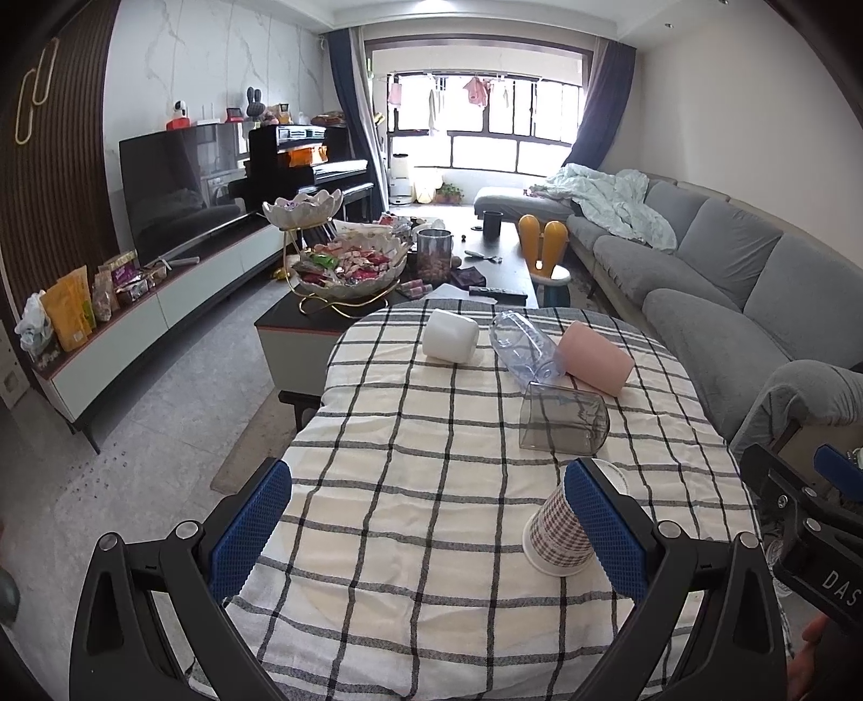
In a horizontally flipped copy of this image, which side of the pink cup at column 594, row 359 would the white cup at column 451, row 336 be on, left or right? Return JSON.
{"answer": "right"}

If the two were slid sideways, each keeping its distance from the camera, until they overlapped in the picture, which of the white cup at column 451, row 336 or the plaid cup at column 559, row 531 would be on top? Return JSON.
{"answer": "the plaid cup"}

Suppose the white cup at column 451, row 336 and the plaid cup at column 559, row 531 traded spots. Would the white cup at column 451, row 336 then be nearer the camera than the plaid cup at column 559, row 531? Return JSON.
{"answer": "yes"}

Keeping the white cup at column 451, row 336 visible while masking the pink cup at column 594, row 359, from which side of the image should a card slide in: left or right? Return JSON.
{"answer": "right"}

